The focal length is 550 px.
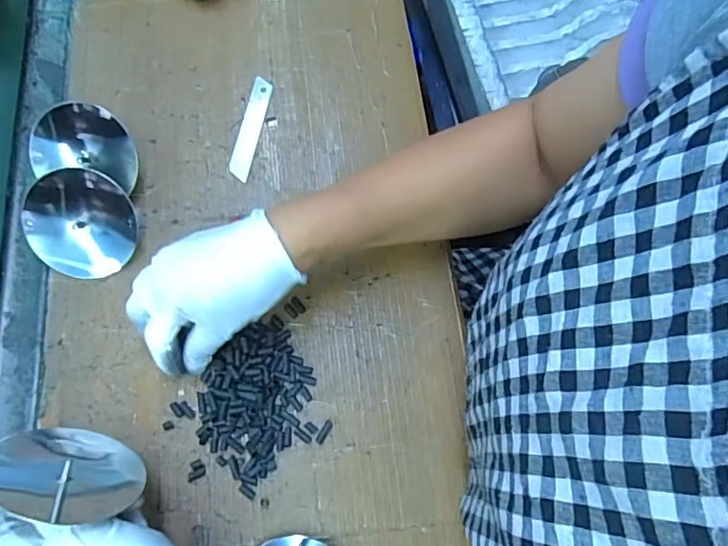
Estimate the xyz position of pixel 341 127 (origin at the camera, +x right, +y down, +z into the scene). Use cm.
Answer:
(-2.0, -12.7, 48.5)

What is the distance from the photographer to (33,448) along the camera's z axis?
1.007ft

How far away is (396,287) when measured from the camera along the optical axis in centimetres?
43.5

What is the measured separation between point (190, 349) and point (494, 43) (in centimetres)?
49.6

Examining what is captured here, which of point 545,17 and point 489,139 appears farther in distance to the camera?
point 545,17

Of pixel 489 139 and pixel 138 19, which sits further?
pixel 138 19

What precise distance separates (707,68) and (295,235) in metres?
0.224

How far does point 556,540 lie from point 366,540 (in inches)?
7.54

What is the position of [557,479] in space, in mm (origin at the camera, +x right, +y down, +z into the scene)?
(74, 79, 218)

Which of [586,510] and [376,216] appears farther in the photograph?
[376,216]

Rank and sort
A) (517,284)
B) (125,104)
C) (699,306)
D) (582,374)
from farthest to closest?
(125,104)
(517,284)
(582,374)
(699,306)

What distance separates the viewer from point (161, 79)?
49.0cm

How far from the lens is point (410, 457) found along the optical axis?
38.8cm

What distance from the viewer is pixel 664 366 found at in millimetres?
190

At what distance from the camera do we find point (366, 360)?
41.3cm

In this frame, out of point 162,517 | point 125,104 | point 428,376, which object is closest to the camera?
point 162,517

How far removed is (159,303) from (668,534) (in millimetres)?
282

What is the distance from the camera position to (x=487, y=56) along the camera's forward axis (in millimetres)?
602

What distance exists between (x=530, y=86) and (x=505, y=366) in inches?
17.85

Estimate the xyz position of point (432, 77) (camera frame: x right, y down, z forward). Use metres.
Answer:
(0.094, -0.269, 0.771)

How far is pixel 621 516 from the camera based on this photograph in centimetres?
19.0

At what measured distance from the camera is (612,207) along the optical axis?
0.218 m

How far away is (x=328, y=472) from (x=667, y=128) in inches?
11.35
